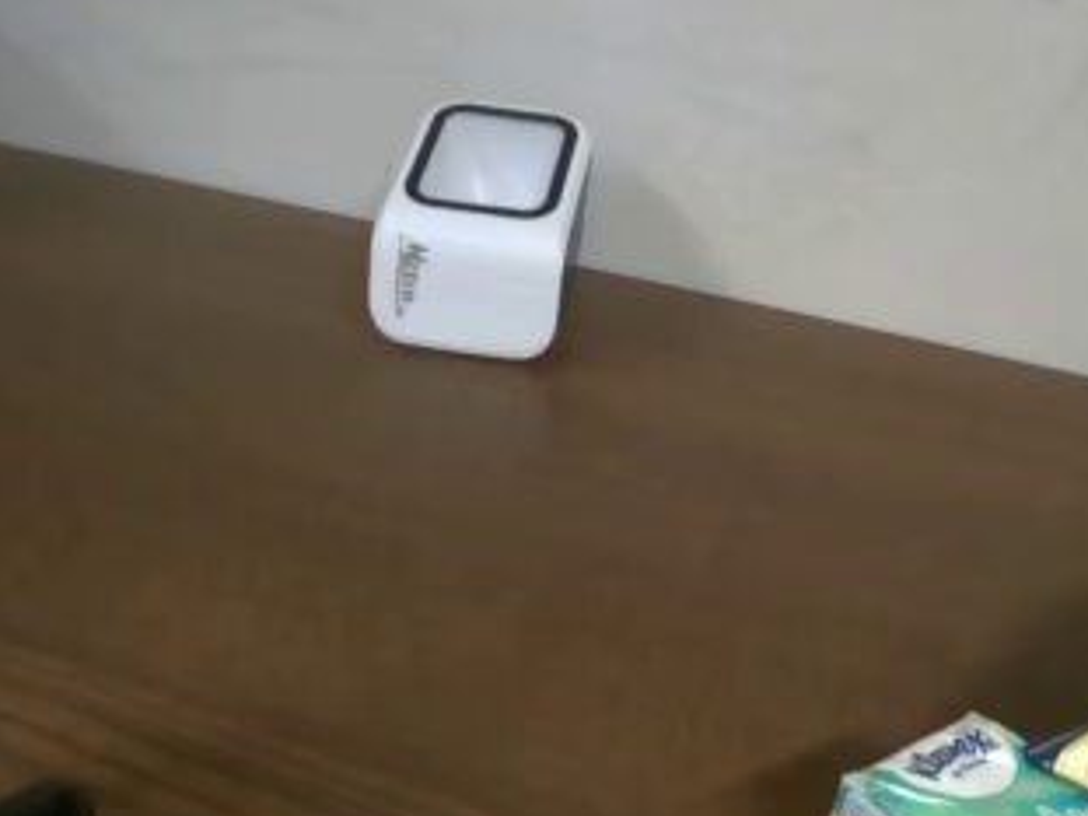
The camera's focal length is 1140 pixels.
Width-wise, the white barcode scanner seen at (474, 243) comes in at 4 inches.
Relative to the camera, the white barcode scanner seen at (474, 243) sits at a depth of 21 inches.
